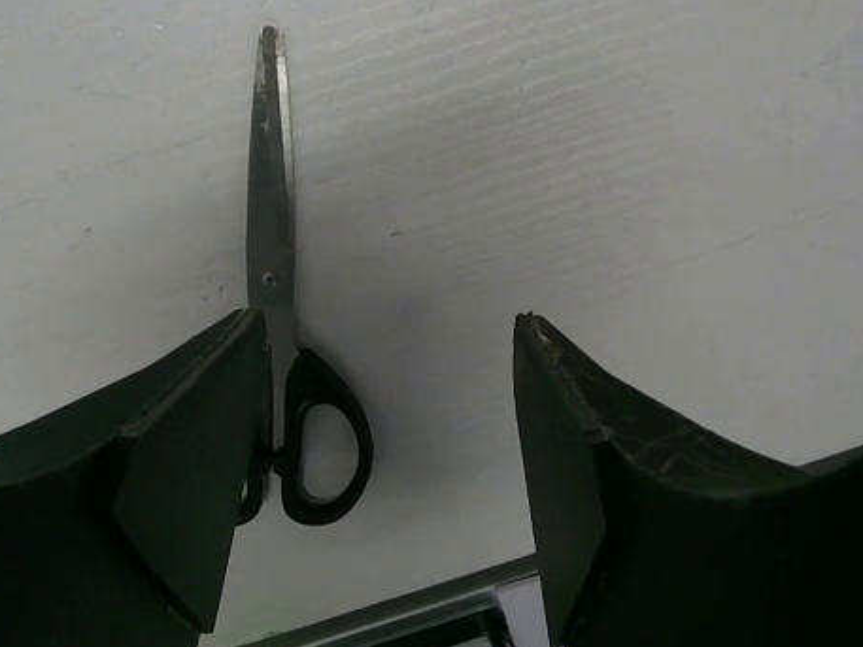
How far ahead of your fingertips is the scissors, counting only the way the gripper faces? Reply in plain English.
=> Measured along the approach axis, the fingertips are short of the scissors by 3.1 cm.
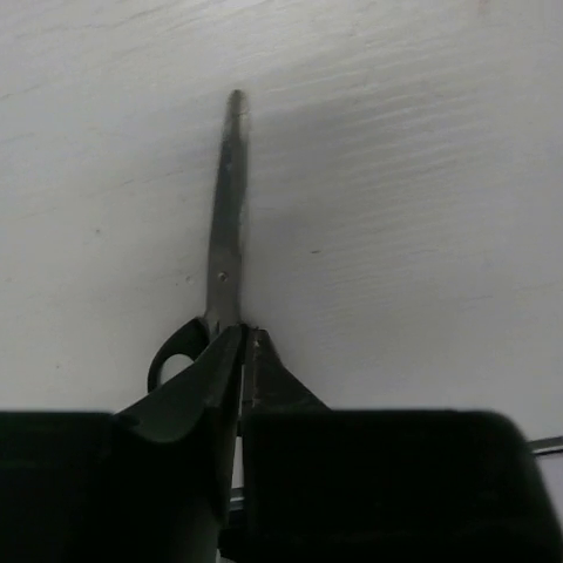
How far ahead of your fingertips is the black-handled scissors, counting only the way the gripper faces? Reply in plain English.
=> Measured along the approach axis, the fingertips are short of the black-handled scissors by 3.1 cm.
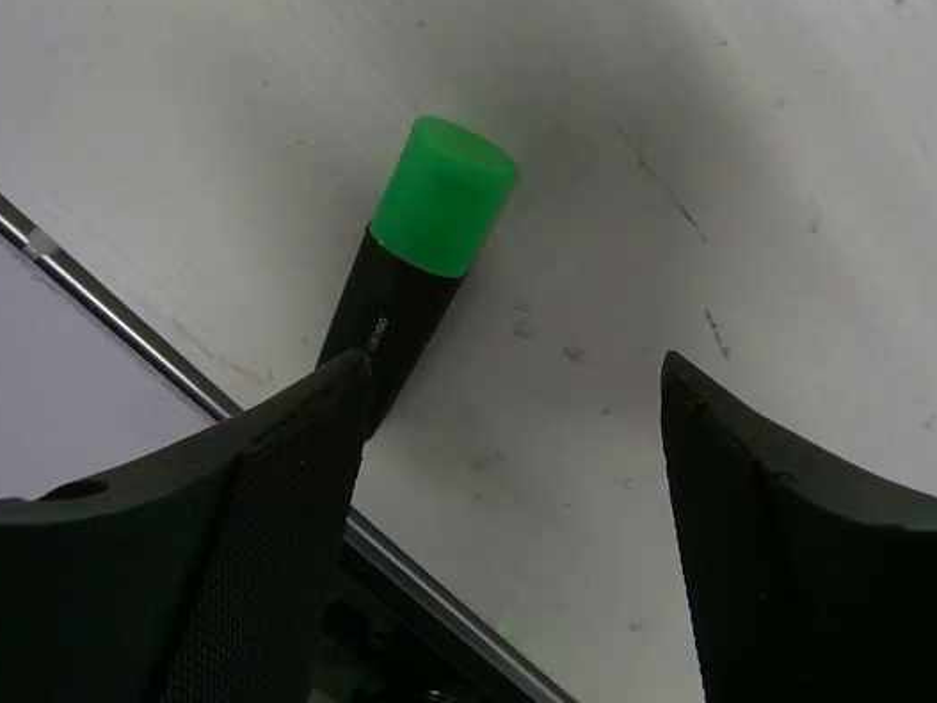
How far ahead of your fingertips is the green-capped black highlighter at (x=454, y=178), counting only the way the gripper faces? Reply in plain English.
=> Measured along the approach axis, the fingertips are short of the green-capped black highlighter by 3.8 cm.
